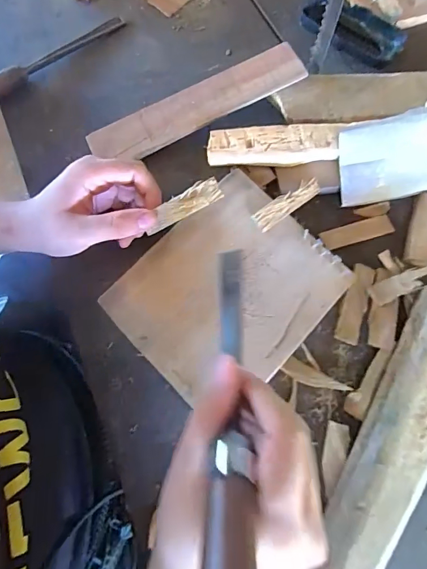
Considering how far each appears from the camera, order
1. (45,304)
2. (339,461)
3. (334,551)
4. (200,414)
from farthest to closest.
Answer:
(45,304) → (339,461) → (334,551) → (200,414)

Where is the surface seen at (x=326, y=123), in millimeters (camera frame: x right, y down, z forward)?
(109, -161, 392)

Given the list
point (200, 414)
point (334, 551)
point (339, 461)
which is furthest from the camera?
point (339, 461)

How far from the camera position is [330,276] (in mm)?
372

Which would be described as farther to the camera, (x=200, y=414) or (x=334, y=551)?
(x=334, y=551)

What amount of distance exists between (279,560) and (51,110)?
1.376ft

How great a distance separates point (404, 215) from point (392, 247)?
0.033 meters

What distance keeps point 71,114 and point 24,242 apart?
162mm

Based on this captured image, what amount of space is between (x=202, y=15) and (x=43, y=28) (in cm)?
19.1

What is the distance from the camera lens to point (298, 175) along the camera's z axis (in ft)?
1.311

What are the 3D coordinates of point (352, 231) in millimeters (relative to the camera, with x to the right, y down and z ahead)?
(126, -55, 397)

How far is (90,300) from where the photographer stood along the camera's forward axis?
0.538 meters

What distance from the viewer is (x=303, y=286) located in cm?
37.2

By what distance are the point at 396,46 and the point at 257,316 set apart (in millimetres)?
321

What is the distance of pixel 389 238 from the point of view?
39.8 cm

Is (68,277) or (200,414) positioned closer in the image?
(200,414)

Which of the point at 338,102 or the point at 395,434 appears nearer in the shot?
the point at 395,434

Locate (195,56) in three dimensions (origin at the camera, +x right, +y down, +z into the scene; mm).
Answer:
(-21, -263, 431)

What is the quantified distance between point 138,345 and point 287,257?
148mm

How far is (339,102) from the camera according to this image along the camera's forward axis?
398 millimetres

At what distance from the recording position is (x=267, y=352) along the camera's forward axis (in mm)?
362

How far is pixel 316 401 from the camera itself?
15.06 inches

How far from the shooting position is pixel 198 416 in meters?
0.264
